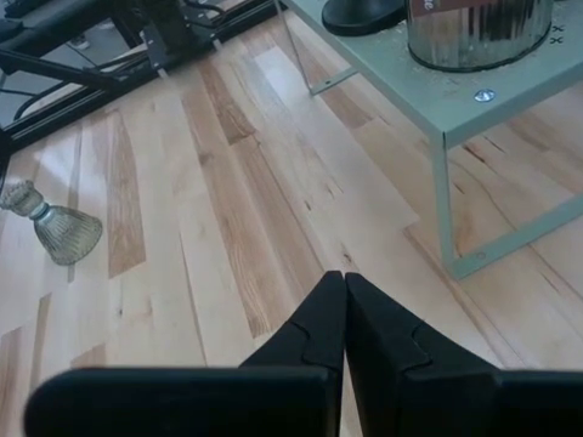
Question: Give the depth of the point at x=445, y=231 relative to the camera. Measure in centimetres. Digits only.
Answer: 25.6

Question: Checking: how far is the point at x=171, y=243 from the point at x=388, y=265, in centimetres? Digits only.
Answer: 23.2

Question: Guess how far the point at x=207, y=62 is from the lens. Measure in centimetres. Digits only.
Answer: 66.8

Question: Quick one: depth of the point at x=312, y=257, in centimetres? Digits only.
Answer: 35.2

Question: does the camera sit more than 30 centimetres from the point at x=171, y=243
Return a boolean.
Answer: True

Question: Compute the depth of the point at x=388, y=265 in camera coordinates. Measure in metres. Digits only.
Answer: 0.322

